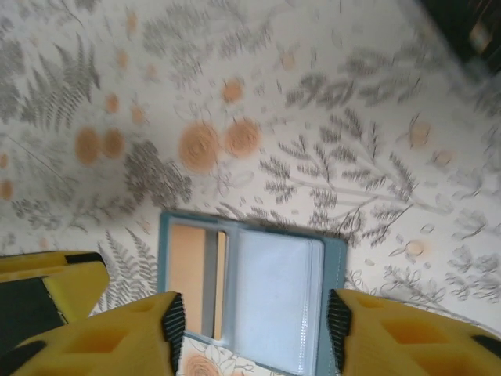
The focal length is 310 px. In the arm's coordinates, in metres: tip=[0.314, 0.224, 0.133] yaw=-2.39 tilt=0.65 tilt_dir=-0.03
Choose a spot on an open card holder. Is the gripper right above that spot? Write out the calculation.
Open card holder: at (274, 298)
Spot straight below the gripper: (342, 242)
Error right in the picture ≈ -0.046 m
Error up in the picture ≈ -0.042 m
Picture right, in the arm's axes = (cos(yaw), sin(yaw)) = (cos(-2.39), sin(-2.39)) = (-0.731, -0.683)
Picture up, in the arm's axes = (-sin(yaw), cos(yaw)) = (0.683, -0.731)
Move = error right × picture right + error up × picture up = -0.046 × (-0.731, -0.683) + (-0.042) × (0.683, -0.731) = (0.005, 0.062) m
Target = tip + move = (0.314, 0.224) + (0.005, 0.062) = (0.319, 0.286) m
Distance to move = √(0.005² + 0.062²) = 0.062 m
Lined up (within 0.02 m)? 0.062 ≥ 0.02, so no
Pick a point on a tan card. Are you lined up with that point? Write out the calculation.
Tan card: at (189, 274)
Spot straight below the gripper: (342, 242)
Error right in the picture ≈ -0.121 m
Error up in the picture ≈ -0.034 m
Picture right, in the arm's axes = (cos(yaw), sin(yaw)) = (cos(-2.39), sin(-2.39)) = (-0.731, -0.683)
Picture up, in the arm's axes = (-sin(yaw), cos(yaw)) = (0.683, -0.731)
Move = error right × picture right + error up × picture up = -0.121 × (-0.731, -0.683) + (-0.034) × (0.683, -0.731) = (0.065, 0.107) m
Target = tip + move = (0.314, 0.224) + (0.065, 0.107) = (0.379, 0.331) m
Distance to move = √(0.065² + 0.107²) = 0.125 m
Lined up (within 0.02 m)? 0.125 ≥ 0.02, so no
